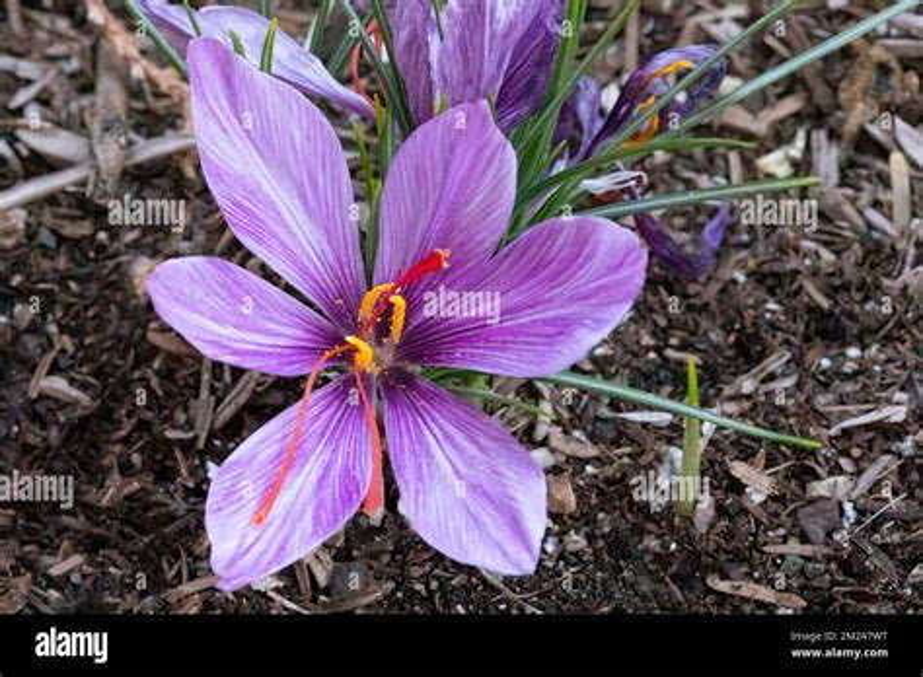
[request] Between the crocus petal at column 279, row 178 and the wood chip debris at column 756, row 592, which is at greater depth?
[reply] the wood chip debris
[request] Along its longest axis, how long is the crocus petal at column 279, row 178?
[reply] ~0.04 metres
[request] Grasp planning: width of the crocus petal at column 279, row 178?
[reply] ~0.02 metres
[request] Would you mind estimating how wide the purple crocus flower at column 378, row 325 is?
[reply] ~0.08 metres
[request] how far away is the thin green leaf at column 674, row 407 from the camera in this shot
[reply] ~0.30 metres
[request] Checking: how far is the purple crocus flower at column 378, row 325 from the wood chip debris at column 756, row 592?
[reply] ~0.09 metres
